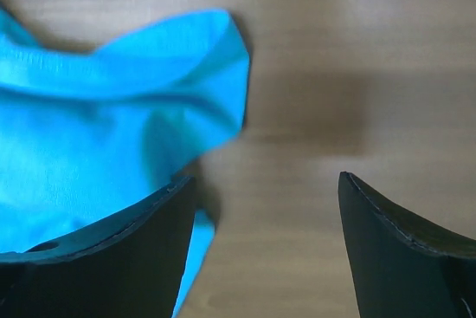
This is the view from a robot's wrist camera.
The distance separating the cloth located at (100, 126) from the fingertips is 0.09 metres.
